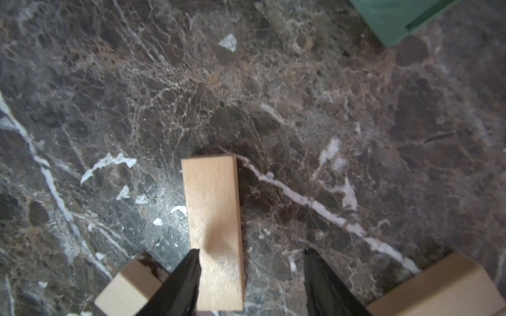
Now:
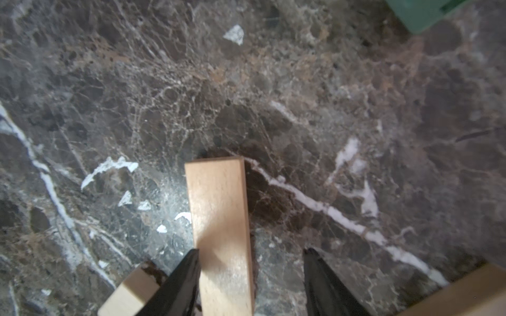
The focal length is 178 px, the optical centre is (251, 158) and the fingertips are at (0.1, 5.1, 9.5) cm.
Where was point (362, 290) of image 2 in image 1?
[344, 278]
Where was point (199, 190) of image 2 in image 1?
[194, 184]
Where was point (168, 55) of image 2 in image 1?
[166, 59]
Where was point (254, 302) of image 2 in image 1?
[245, 291]
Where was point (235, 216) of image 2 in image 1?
[228, 208]
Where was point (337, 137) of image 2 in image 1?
[321, 137]
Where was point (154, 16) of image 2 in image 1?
[154, 23]
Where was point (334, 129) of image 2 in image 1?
[317, 130]
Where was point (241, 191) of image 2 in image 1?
[233, 186]
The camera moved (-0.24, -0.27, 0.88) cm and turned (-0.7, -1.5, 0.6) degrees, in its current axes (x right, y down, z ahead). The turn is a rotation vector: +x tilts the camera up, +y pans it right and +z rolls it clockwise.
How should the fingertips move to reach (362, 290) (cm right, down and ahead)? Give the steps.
Match in image 1: (344, 278)
Lens distortion: small
Without the rotation = (344, 278) rotated by (0.7, 1.5, -0.6) degrees = (350, 276)
Parallax in y = 276 - 290 = -14 px
Pixels from centre = 276 - 158 = 118 px
Depth = (focal length * move down - pixels from centre * move ahead) / parallax = (178 * (-0.27) - 118 * 0.88) / (-14) = (-48.06 - 103.84) / (-14) = -151.9 / (-14) = 10.8 cm
Right of the camera ≈ 6.8 cm
Down from the camera ≈ 7.5 cm
Offset = (right, down, depth) - fingertips = (6.8, 7.5, 10.8) - (0.1, 5.1, 9.5) = (6.7, 2.4, 1.3) cm
Between the fingers? no
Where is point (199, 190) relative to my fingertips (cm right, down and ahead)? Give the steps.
Match in image 1: (194, 184)
Lens distortion: small
Without the rotation = (194, 184) rotated by (0.7, 1.5, -0.6) degrees = (199, 182)
Parallax in y = 182 - 190 = -8 px, too small to triangulate
Depth ≈ 9.1 cm
Right of the camera = (x - centre x) * depth / focal length = (199 - 251) * 9.1 / 178 = -2.7 cm
Down from the camera = (y - centre y) * depth / focal length = (190 - 158) * 9.1 / 178 = 1.6 cm
Offset = (right, down, depth) - fingertips = (-2.7, 1.6, 9.1) - (0.1, 5.1, 9.5) = (-2.8, -3.5, -0.4) cm
Between the fingers? no
